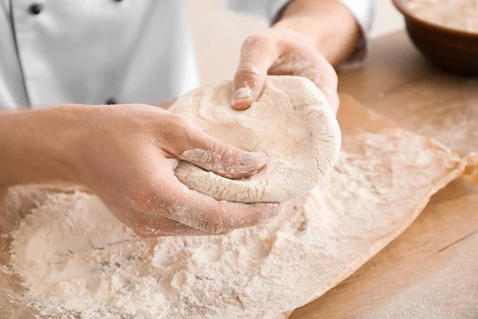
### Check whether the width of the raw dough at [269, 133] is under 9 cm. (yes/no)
No

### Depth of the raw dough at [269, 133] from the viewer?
That's 60.1 cm.

